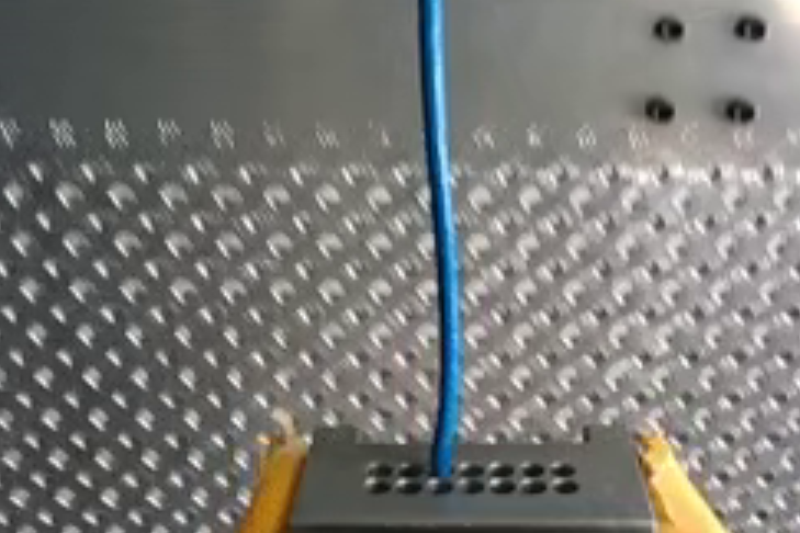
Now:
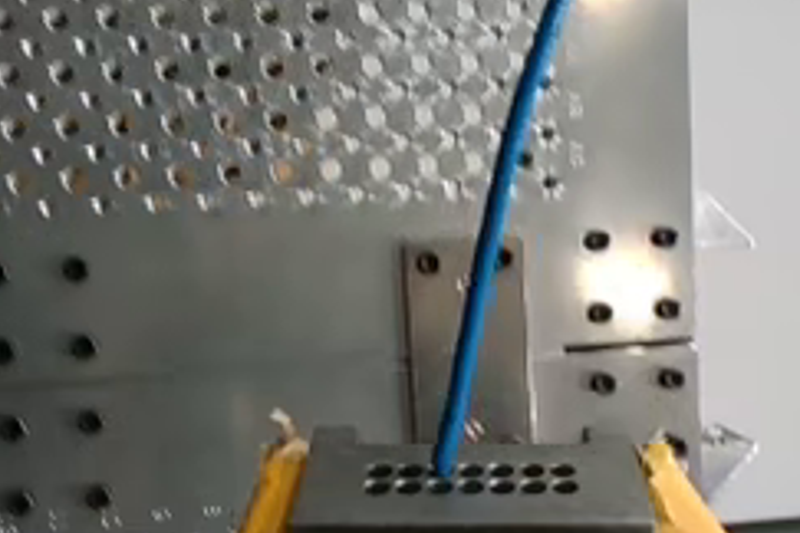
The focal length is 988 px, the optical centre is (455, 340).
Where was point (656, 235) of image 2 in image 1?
out of view
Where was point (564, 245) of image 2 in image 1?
out of view
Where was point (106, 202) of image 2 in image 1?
out of view
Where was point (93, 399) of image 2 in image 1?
out of view
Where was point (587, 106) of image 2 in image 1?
out of view
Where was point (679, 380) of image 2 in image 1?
out of view
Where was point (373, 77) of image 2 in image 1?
out of view
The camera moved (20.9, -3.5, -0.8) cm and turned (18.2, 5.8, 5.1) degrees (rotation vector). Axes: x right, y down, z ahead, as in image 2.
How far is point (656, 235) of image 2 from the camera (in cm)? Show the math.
Match in image 1: out of view, so can't triangulate
Depth by eye ≈ 42.0 cm
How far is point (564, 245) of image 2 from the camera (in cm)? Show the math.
Match in image 1: out of view, so can't triangulate
Depth by eye ≈ 41.6 cm
